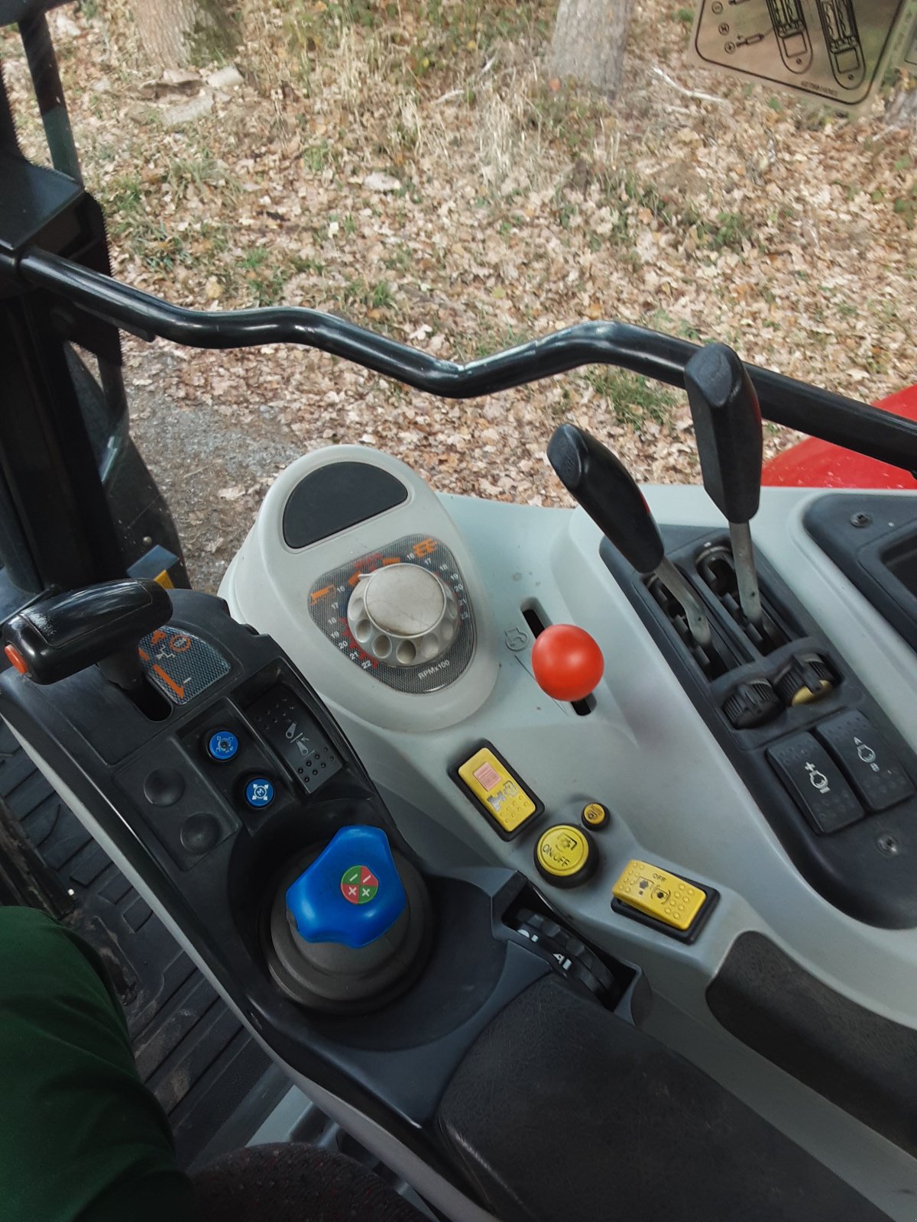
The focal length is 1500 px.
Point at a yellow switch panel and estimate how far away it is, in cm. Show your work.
Position in the image: (498, 791)
Edge pixels: (471, 757), (523, 824)
Size in pixels = √((523 - 471)² + (824 - 757)²) = 85 px
Real size ≈ 4.5 cm
Depth = focal length × real size / size in pixels = 1500 × 4.5 / 85 = 79.4 cm
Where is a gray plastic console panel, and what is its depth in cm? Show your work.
Position in the image: (338, 551)
Edge pixels: (274, 483), (455, 722)
Size in pixels = √((455 - 274)² + (722 - 483)²) = 300 px
Real size ≈ 16.8 cm
Depth = focal length × real size / size in pixels = 1500 × 16.8 / 300 = 84.0 cm
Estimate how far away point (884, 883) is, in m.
0.712
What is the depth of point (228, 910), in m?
0.713
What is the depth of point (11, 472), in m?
0.981
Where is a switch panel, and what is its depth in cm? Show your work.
Position in the image: (816, 783)
Edge pixels: (784, 741), (847, 825)
Size in pixels = √((847 - 784)² + (825 - 741)²) = 105 px
Real size ≈ 5.2 cm
Depth = focal length × real size / size in pixels = 1500 × 5.2 / 105 = 74.3 cm
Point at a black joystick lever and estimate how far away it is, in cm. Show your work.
Position in the image: (729, 454)
Edge pixels: (712, 344), (758, 627)
Size in pixels = √((758 - 712)² + (627 - 344)²) = 287 px
Real size ≈ 12.9 cm
Depth = focal length × real size / size in pixels = 1500 × 12.9 / 287 = 67.4 cm
